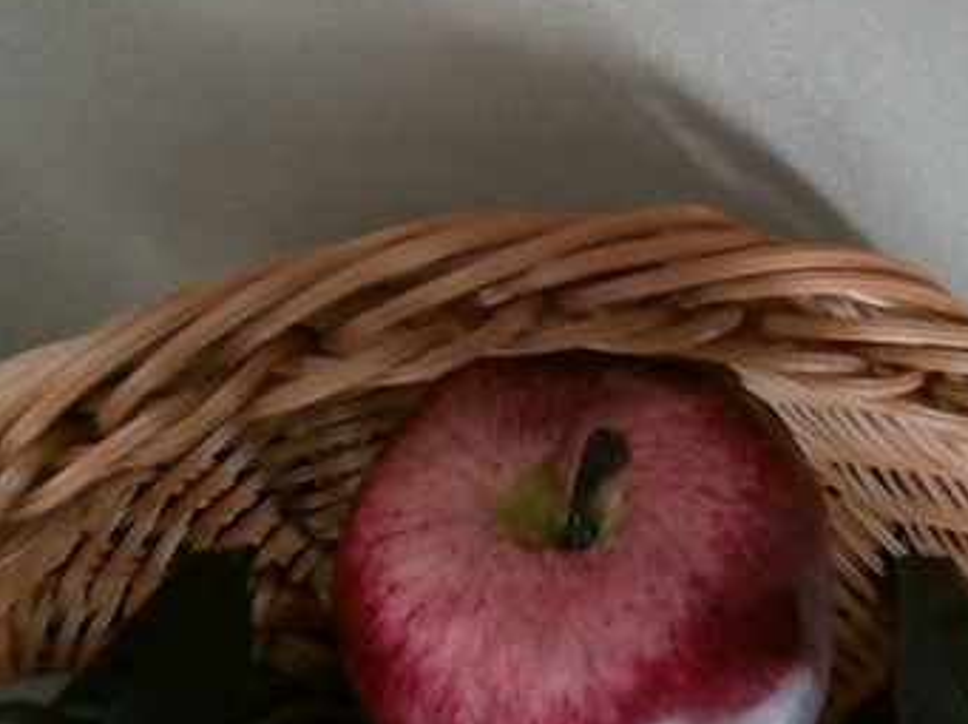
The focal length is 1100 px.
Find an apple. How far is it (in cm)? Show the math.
Location: (586, 566)
Opposite edges: (336, 611), (830, 611)
Span in pixels = 830 − 336 = 494 px
Real span ≈ 6.8 cm
Depth = focal length × real span ÷ span in pixels = 1100 × 6.8 ÷ 494 = 15.1 cm
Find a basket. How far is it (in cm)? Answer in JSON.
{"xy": [18, 515], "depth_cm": 12.7}
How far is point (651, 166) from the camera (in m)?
0.198
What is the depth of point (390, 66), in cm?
18.1
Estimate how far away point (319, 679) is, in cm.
20.0
